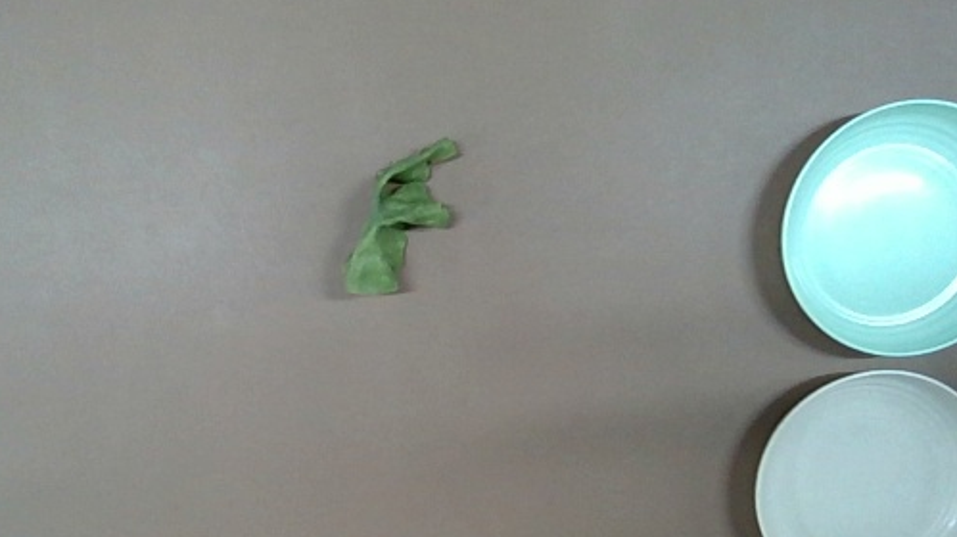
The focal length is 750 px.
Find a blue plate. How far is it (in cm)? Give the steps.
Position in the image: (886, 221)
Edge pixels: (886, 106), (886, 353)
Span in the image = 353 - 106 = 247 px
Physical span ≈ 19.4 cm
Depth = focal length * physical span / span in the image = 750 * 19.4 / 247 = 58.9 cm
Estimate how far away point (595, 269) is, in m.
0.608
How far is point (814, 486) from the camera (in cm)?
62.9
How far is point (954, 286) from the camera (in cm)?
59.9
